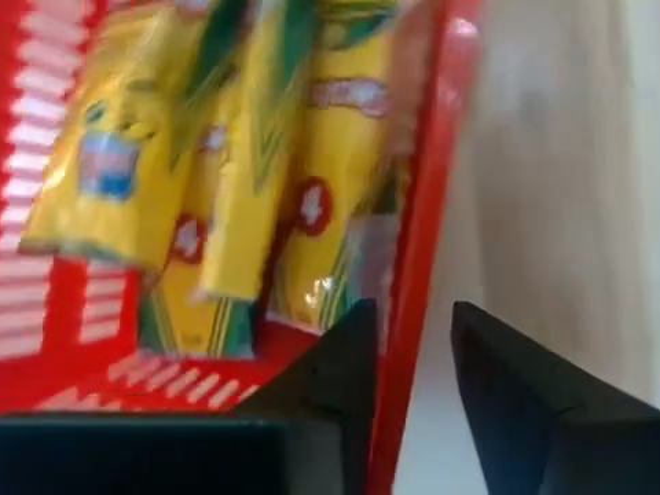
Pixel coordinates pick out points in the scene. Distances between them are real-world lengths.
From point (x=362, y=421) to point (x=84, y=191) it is 3.2 inches.
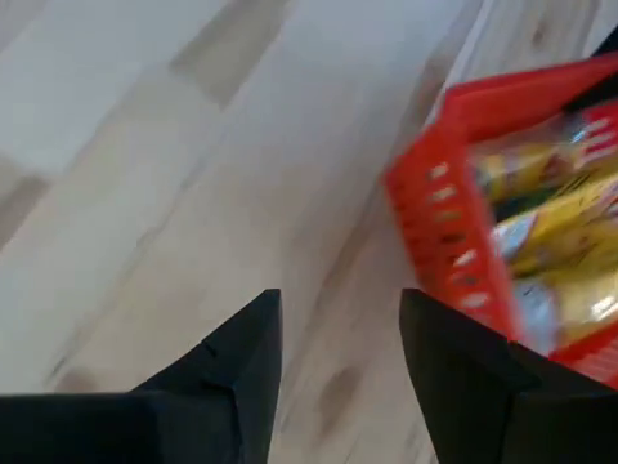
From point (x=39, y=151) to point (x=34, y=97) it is 0.9 inches.
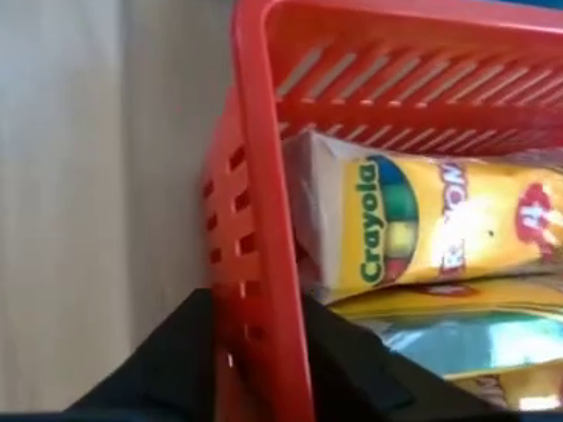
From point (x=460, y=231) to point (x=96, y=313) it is 6.6 inches.
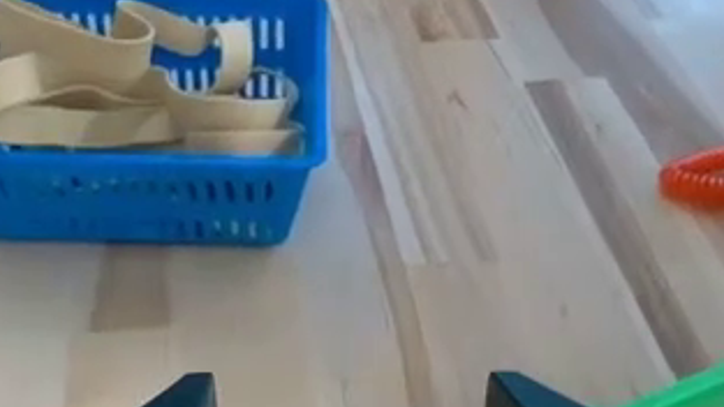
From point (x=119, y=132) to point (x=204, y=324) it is 3.4 inches.
